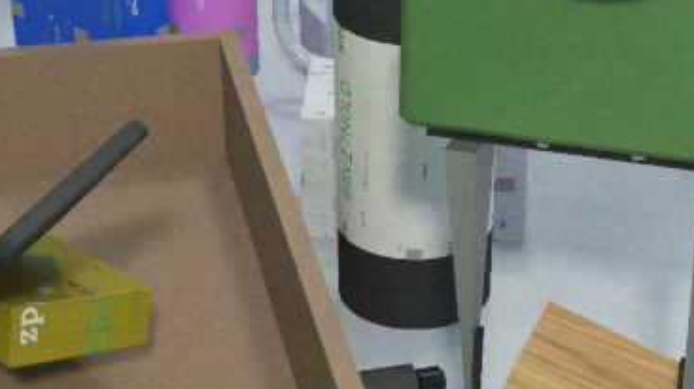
Q: From where this photo was taken, how far away is the plug seen at x=401, y=386 (inches)?
A: 32.3 inches
Q: please estimate depth for the surface at x=23, y=55
Use inches.
A: 39.0 inches
Q: depth from camera for the surface at x=112, y=142
Use inches.
A: 27.6 inches
Q: How far do you reckon the surface at x=316, y=378 is from the plug seen at x=401, y=386 (inches)?
A: 2.4 inches
Q: Tell me which of the surface at x=161, y=48 and the surface at x=352, y=125 sits nearer to the lens.
A: The surface at x=352, y=125
Q: Judging from the image, how far is the surface at x=112, y=142 from the surface at x=161, y=48 (inches)?
A: 12.1 inches
Q: Length of the straight line joining the surface at x=352, y=125 and the surface at x=664, y=333 (inches)?
A: 7.2 inches
